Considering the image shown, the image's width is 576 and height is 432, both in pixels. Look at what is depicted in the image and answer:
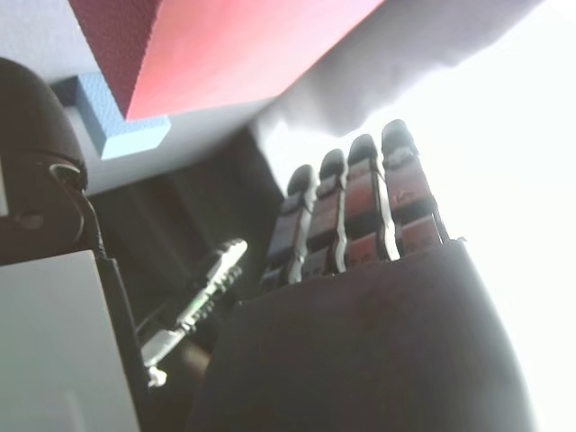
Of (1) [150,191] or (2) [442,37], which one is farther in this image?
(1) [150,191]

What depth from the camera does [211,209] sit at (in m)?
0.784

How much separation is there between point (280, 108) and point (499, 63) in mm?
385

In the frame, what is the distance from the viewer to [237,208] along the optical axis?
0.812 m

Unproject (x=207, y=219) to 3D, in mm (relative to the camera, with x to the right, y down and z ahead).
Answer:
(-264, -28, 779)

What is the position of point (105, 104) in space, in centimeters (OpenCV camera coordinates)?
(-17.1, -10.6, 24.8)

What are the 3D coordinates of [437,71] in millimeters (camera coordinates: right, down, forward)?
(184, -224, 418)

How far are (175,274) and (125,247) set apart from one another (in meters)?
0.131

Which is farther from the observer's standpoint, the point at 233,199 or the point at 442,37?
the point at 233,199

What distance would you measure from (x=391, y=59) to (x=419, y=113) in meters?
0.091

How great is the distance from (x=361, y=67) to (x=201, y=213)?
0.520 meters

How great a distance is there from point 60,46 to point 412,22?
404mm

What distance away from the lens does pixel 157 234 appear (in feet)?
2.396

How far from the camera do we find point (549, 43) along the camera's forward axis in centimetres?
34.5

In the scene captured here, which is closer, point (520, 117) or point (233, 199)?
point (520, 117)

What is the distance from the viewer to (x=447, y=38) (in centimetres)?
39.1

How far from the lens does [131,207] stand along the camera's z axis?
2.318 feet

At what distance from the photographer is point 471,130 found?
1.431 feet

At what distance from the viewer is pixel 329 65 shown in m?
0.501

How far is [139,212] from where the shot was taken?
2.338 feet

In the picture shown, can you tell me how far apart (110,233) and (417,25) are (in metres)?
0.730
